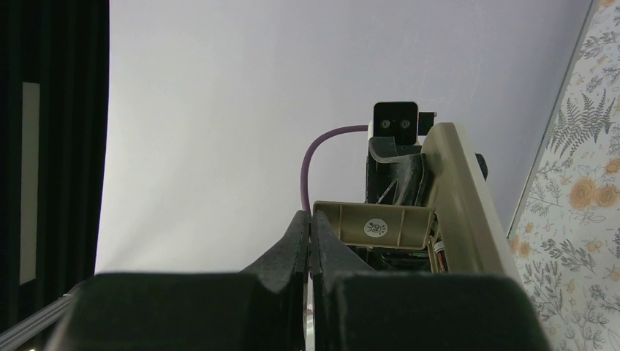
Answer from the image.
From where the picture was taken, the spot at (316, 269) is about 80 millimetres away.
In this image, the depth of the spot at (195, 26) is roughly 671 millimetres.
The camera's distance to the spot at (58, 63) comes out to 1641 millimetres.
